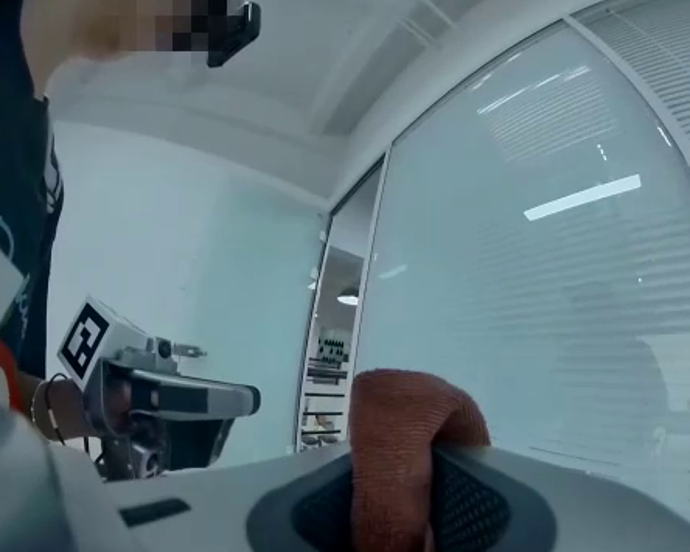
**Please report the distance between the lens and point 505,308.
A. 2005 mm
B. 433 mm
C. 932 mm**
B. 433 mm

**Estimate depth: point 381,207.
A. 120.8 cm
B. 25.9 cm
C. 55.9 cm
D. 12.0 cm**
A. 120.8 cm

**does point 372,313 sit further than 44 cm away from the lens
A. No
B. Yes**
B. Yes

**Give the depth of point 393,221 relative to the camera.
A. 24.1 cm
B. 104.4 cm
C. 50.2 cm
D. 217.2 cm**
B. 104.4 cm

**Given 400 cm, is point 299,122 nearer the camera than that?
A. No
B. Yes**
B. Yes

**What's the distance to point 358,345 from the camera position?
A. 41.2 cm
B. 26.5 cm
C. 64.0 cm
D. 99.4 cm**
D. 99.4 cm

